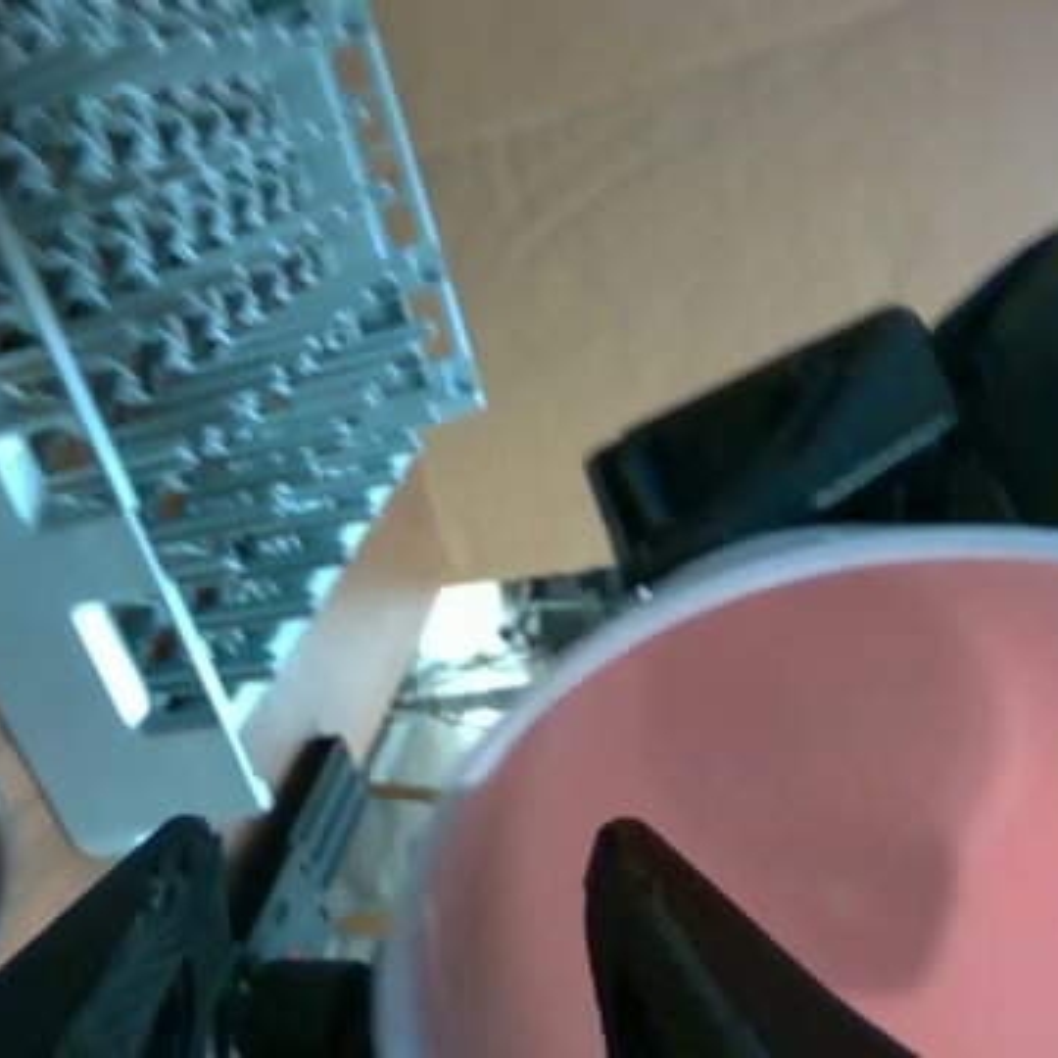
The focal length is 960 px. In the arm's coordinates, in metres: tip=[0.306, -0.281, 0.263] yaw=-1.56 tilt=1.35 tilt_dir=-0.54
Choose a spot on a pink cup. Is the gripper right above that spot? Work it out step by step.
Pink cup: pixel (965, 733)
Spot straight below the gripper: left of the picture
Error right in the picture ~ 0.043 m
Error up in the picture ~ 0.020 m
Picture right, in the arm's axes = (cos(yaw), sin(yaw)) = (cos(-1.56), sin(-1.56)) = (0.011, -1.000)
Picture up, in the arm's axes = (-sin(yaw), cos(yaw)) = (1.000, 0.011)
Move = error right * picture right + error up * picture up = 0.043 * (0.011, -1.000) + 0.020 * (1.000, 0.011) = (0.020, -0.043) m
Goal = tip + move = (0.306, -0.281) + (0.020, -0.043) = (0.326, -0.324) m
Length of the move = sqrt(0.020**2 + (-0.043)**2) = 0.047 m
Lined up (within 0.02 m)? 0.047 >= 0.02, so no
